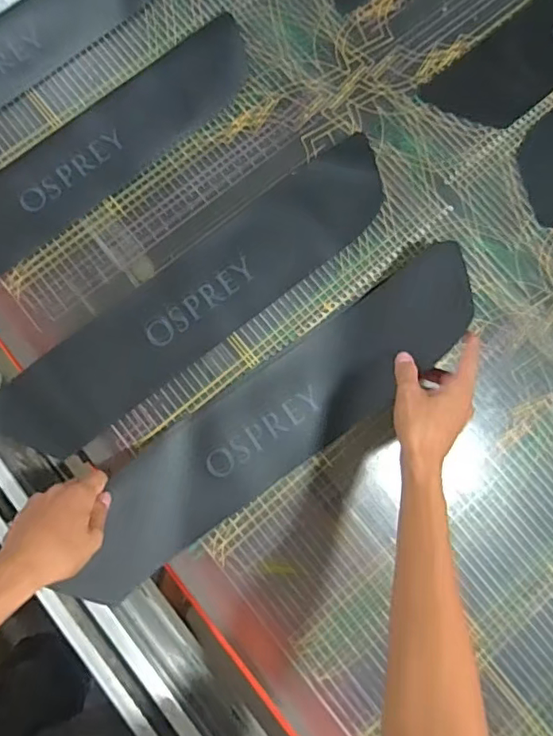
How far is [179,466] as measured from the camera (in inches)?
24.10

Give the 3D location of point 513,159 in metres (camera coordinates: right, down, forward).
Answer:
(0.310, -0.276, 0.695)

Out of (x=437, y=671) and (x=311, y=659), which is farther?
(x=311, y=659)

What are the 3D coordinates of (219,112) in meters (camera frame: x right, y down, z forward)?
(-0.075, -0.339, 0.670)

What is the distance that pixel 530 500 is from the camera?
2.190 feet

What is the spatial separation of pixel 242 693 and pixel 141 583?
166 mm

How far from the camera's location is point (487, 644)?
2.137ft

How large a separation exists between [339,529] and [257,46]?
62.8cm

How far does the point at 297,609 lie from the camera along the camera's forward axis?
631 mm

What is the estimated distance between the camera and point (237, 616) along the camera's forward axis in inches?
24.69

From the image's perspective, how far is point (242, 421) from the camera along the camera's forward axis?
2.066 feet

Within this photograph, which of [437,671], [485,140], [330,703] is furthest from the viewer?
[485,140]

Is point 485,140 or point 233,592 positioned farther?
point 485,140

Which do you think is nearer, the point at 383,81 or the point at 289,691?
the point at 289,691

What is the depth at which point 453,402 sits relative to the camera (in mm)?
552

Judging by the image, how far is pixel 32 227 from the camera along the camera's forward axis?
2.091 feet

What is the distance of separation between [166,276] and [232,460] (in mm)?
234

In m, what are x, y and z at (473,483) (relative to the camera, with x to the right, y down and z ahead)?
(0.231, 0.132, 0.668)

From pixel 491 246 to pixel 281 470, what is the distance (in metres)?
0.384

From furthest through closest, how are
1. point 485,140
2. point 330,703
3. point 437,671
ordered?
point 485,140
point 330,703
point 437,671

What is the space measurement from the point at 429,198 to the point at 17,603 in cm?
62.2

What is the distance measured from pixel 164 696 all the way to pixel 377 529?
0.283 metres

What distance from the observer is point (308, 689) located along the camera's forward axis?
24.63 inches
